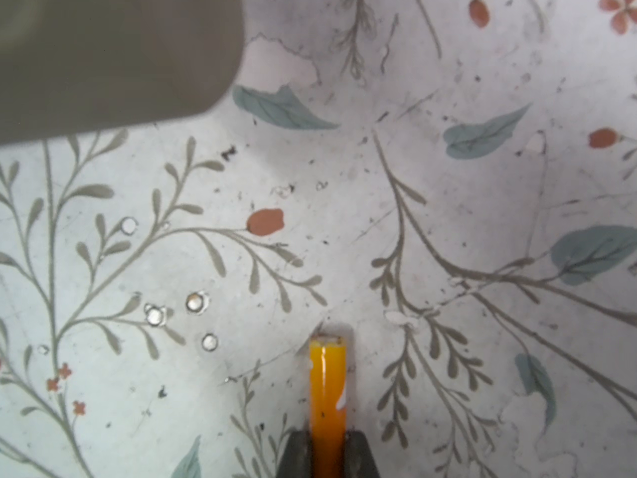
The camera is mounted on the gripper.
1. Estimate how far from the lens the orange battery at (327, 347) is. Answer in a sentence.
Looking through the camera, the orange battery at (327, 347) is about 9.0 cm away.
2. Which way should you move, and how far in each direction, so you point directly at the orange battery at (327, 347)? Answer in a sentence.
The planar move that aligns the end effector with the orange battery at (327, 347) is 0.1 cm right and 2.8 cm up.
